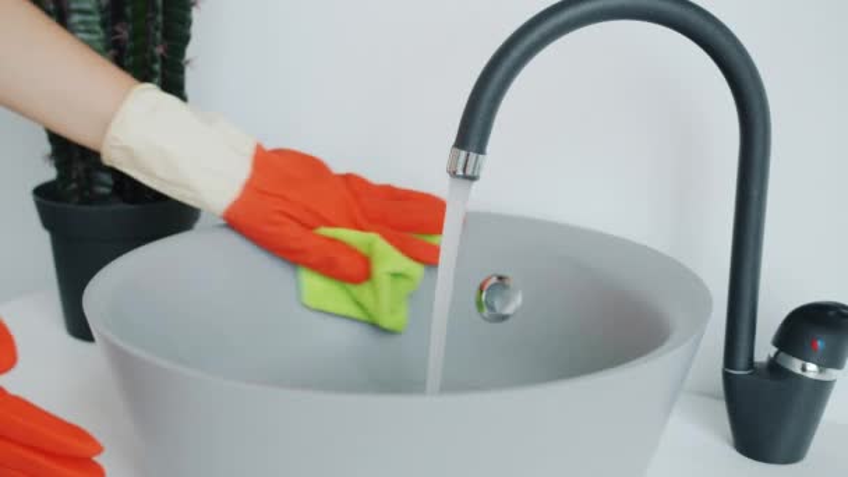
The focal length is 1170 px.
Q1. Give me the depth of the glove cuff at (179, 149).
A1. 84.8 cm

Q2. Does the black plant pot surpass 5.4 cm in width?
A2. yes

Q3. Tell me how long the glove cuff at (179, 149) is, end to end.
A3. 10.7 cm

